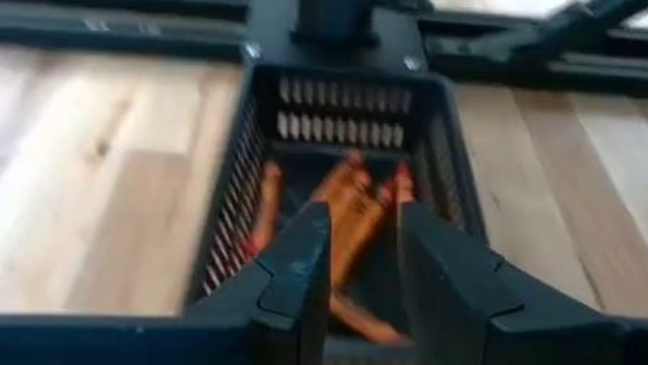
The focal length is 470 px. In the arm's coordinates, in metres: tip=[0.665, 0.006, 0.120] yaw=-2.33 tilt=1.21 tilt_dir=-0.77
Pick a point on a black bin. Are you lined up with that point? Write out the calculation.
Black bin: pixel (239, 170)
Spot straight below the gripper: (347, 356)
Offset right in the picture ≈ -0.047 m
Offset up in the picture ≈ 0.088 m
Picture right, in the arm's axes = (cos(yaw), sin(yaw)) = (cos(-2.33), sin(-2.33)) = (-0.688, -0.725)
Picture up, in the arm's axes = (-sin(yaw), cos(yaw)) = (0.725, -0.688)
Move = offset right × picture right + offset up × picture up = -0.047 × (-0.688, -0.725) + 0.088 × (0.725, -0.688) = (0.096, -0.026) m
Goal = tip + move = (0.665, 0.006) + (0.096, -0.026) = (0.761, -0.020) m
Length of the move = √(0.096² + (-0.026)²) = 0.099 m
Lined up (within 0.02 m)? 0.099 ≥ 0.02, so no
